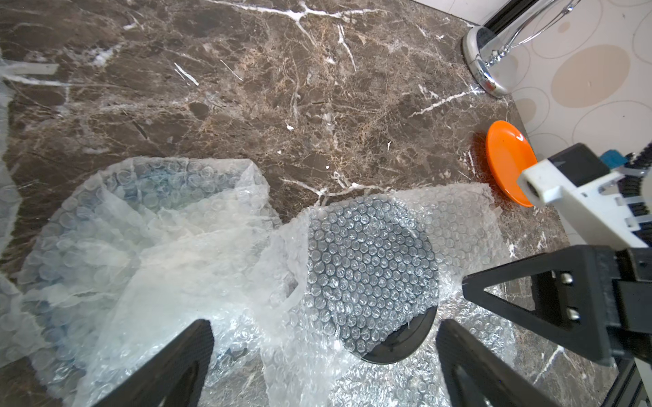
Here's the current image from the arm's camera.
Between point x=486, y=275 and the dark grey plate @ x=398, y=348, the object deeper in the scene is the dark grey plate @ x=398, y=348.
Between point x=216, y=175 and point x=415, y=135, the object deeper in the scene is point x=415, y=135.
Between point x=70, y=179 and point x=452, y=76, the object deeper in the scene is point x=452, y=76.
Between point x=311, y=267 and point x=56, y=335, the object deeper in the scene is point x=311, y=267.
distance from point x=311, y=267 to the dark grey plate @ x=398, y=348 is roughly 11.0 cm
